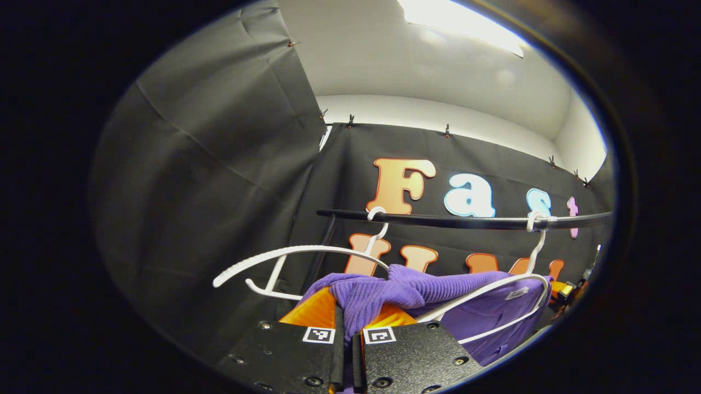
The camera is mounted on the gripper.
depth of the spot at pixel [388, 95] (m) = 1.633
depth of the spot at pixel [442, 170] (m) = 0.673
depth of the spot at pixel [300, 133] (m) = 0.740
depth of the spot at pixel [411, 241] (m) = 0.576
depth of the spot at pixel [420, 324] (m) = 0.064
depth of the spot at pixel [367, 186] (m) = 0.737
